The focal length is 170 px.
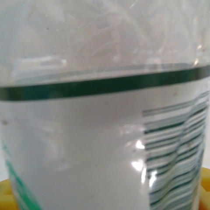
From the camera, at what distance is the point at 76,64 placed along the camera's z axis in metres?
0.155

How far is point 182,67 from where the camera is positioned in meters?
0.145

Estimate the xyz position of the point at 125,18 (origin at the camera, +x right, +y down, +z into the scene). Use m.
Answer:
(0.018, -0.075, 0.147)

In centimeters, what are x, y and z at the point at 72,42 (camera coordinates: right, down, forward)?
(-2.8, -5.5, 15.4)

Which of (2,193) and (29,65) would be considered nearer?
(2,193)

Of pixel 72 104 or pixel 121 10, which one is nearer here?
pixel 72 104

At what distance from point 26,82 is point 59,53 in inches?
1.56

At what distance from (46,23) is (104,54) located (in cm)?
5.9

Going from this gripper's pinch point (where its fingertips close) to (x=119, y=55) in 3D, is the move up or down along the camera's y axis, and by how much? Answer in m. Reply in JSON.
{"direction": "up", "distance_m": 0.078}

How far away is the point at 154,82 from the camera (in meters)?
0.145

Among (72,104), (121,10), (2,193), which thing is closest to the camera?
(2,193)

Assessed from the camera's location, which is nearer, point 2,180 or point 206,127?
point 206,127

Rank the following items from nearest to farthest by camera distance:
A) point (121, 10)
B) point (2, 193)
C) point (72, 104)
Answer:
point (2, 193)
point (72, 104)
point (121, 10)

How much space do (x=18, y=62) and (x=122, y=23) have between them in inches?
3.91

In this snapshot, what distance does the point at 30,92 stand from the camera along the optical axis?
0.153 m

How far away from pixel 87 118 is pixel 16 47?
0.100 m

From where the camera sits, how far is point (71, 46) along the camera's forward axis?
0.155 meters

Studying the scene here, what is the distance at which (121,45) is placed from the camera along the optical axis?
150mm

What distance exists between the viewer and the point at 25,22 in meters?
0.158

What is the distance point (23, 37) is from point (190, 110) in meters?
0.161

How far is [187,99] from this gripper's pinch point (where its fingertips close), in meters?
0.087

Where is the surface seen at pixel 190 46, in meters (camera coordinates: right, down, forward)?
(0.075, -0.052, 0.146)

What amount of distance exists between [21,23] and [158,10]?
0.122 metres

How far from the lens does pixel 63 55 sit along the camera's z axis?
157mm

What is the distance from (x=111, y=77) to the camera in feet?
0.487

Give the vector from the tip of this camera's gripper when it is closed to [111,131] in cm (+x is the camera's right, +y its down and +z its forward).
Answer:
(-0.5, -1.7, 2.4)

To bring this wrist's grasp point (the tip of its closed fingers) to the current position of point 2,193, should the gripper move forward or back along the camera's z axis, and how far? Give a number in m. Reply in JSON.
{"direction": "back", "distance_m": 0.031}
